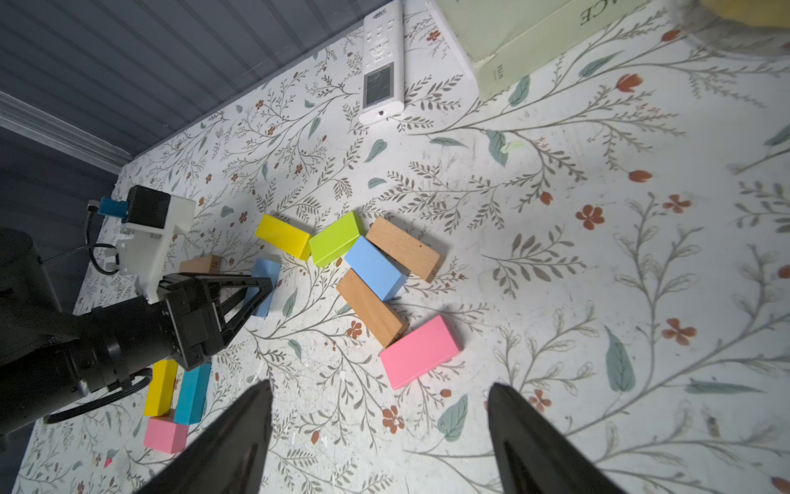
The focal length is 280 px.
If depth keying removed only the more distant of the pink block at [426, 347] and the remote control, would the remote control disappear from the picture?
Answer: Yes
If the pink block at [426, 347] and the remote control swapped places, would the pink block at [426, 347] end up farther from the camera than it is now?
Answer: Yes
